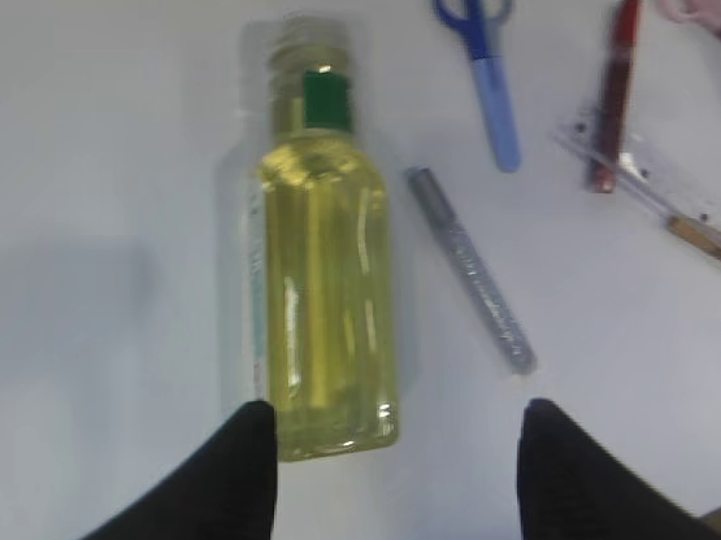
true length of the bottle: 20 cm
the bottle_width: 6 cm
